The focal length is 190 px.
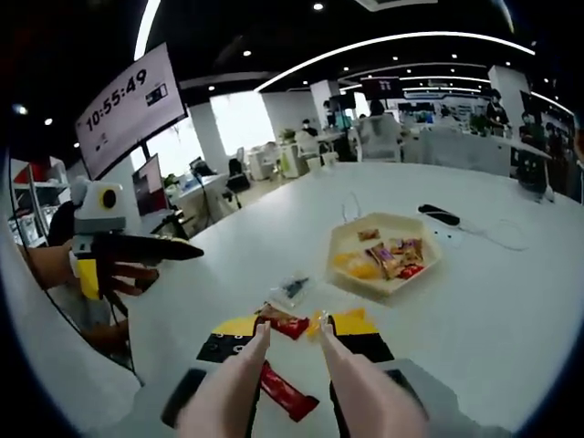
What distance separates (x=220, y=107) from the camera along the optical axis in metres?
4.086

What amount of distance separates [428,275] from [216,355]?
0.485 m

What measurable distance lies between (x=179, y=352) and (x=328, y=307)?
0.315 metres

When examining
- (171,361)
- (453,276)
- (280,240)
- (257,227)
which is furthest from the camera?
(257,227)

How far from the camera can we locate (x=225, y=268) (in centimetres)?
53.7

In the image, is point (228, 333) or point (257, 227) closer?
point (228, 333)

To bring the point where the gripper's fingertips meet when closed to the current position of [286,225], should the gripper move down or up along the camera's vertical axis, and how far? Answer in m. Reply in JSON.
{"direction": "up", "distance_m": 0.056}

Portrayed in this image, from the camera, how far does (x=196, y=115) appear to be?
12.324 feet

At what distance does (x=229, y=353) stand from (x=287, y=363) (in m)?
0.255

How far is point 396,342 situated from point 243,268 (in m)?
0.431

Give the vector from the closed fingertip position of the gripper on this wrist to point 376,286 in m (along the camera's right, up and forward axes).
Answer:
(0.159, -0.071, 0.241)

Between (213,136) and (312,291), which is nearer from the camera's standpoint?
(312,291)

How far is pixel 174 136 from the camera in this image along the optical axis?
354.5 centimetres

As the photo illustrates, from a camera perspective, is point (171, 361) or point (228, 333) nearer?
point (228, 333)

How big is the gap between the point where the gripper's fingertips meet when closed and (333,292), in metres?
0.292

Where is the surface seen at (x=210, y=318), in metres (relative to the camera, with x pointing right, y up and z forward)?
(-0.185, -0.200, 0.356)

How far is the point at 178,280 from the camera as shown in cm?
49.2

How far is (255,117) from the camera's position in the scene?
4817 mm

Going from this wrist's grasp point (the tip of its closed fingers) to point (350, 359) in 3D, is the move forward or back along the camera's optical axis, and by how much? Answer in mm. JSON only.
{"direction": "back", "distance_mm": 69}

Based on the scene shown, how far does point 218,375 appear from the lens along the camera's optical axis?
4.7cm

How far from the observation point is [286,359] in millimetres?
262

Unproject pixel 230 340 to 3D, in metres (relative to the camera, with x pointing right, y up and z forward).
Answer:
(-0.029, -0.052, 0.073)

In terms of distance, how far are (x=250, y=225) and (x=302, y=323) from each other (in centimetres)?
58.3

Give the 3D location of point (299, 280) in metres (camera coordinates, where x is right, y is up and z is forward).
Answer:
(0.010, -0.132, 0.455)

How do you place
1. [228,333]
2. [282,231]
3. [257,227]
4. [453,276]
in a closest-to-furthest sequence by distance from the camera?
[228,333]
[453,276]
[282,231]
[257,227]

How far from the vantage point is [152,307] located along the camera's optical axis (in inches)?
14.71

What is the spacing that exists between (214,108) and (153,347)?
5.298 metres
